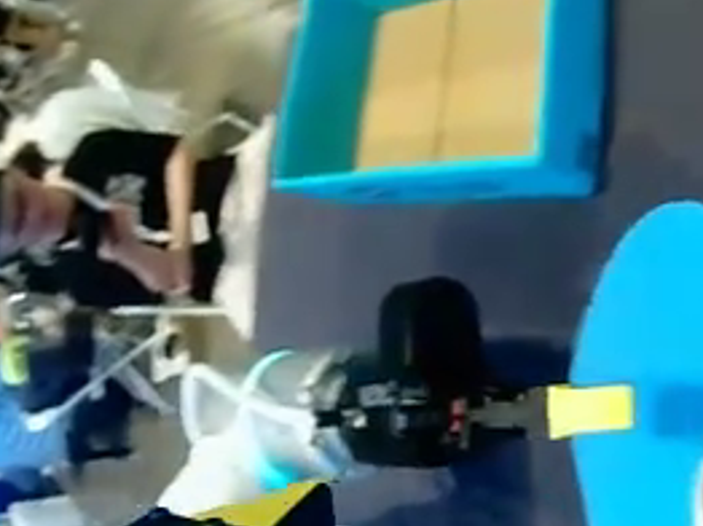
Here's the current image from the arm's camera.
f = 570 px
Seen from the camera, which is farther off, point (x=148, y=492) or point (x=376, y=371)?
point (x=148, y=492)
Range to point (x=138, y=328), in centimetres?
289.9 centimeters
Depth of point (x=414, y=312) from the viewer, in centimetres?
32.6 centimeters
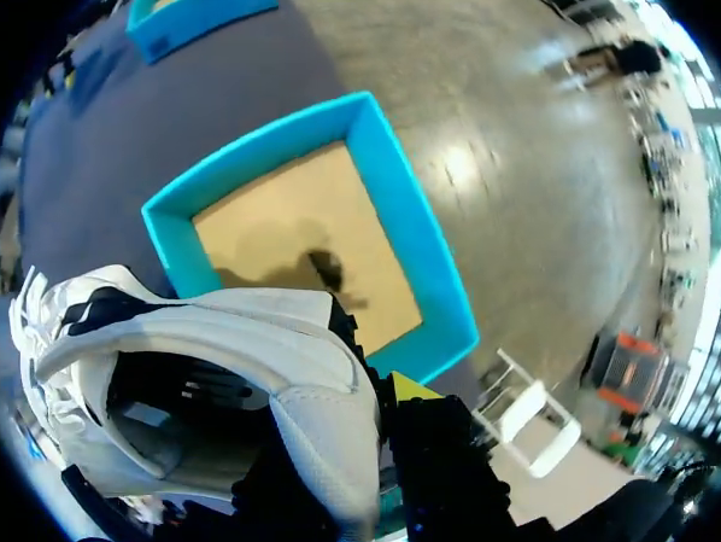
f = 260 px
Seen from the camera, which is farther off, point (x=580, y=293) or point (x=437, y=117)?
point (x=580, y=293)
Range to point (x=235, y=283), in centimetres?
36.8 centimeters
Depth of point (x=533, y=93) from the viewer, in centimetres?
143.3 centimeters
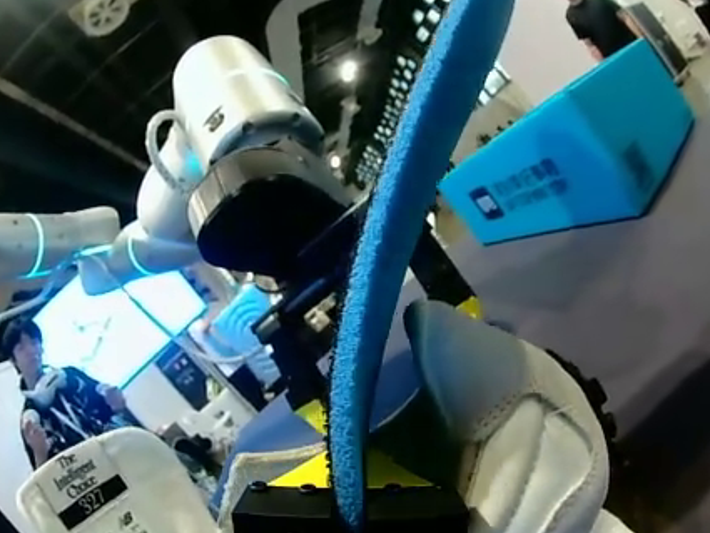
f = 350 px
Seen from the camera, which is farther off, point (x=555, y=477) or point (x=243, y=49)?
point (x=243, y=49)
Range to point (x=74, y=363), in centimetres?
135.4 centimeters
Depth of point (x=517, y=458) from the viewer, in centimetres?
7.7 centimeters
